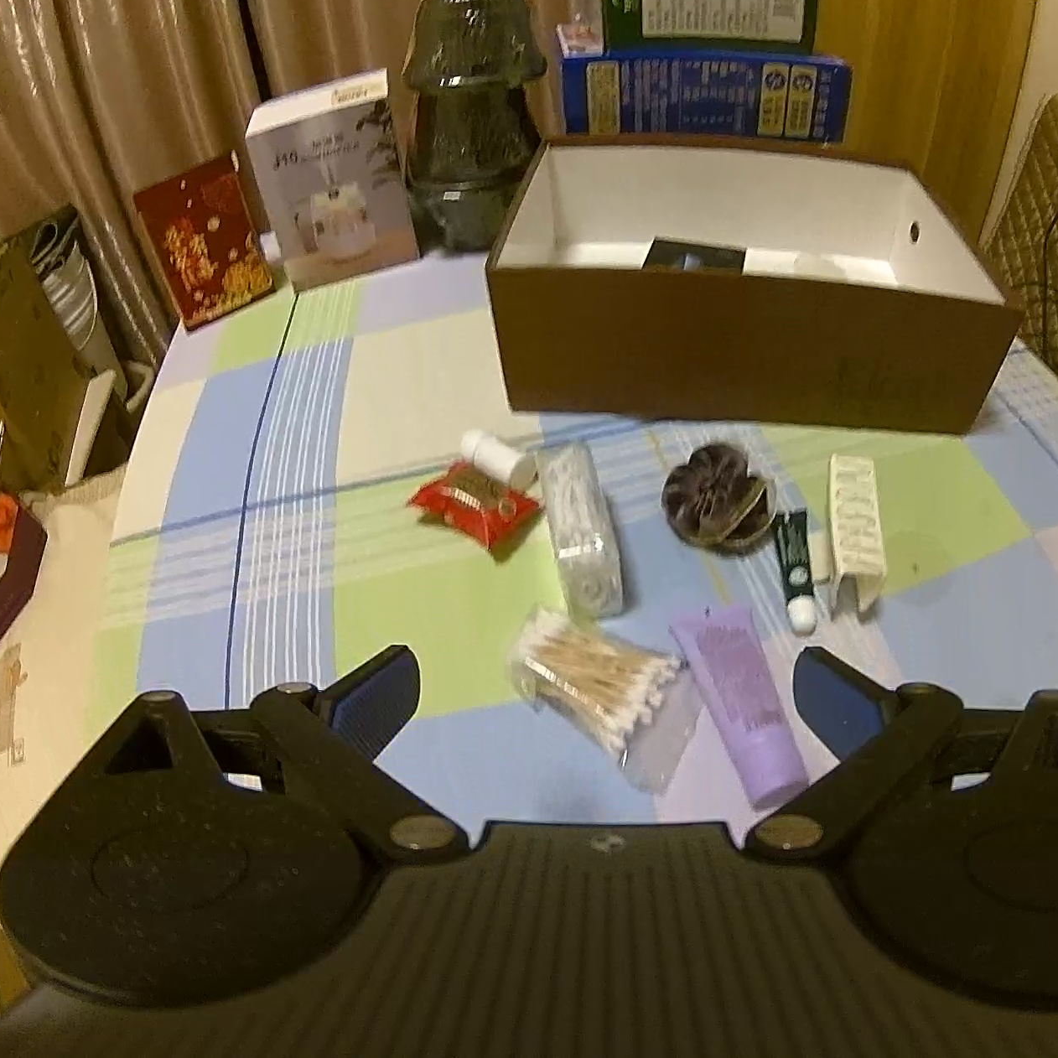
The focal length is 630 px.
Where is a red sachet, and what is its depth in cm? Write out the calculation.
Location: (468, 500)
Endpoints: (433, 480), (520, 529)
Span in the image = sqrt((520 - 433)^2 + (529 - 480)^2) = 100 px
Physical span ≈ 6.0 cm
Distance from the camera = focal length * physical span / span in the image = 630 * 6.0 / 100 = 37.8 cm
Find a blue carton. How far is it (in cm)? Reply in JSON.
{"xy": [766, 95], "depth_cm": 48.6}
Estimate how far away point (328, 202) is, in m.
0.484
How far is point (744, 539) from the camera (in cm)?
34.0
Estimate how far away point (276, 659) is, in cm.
31.3
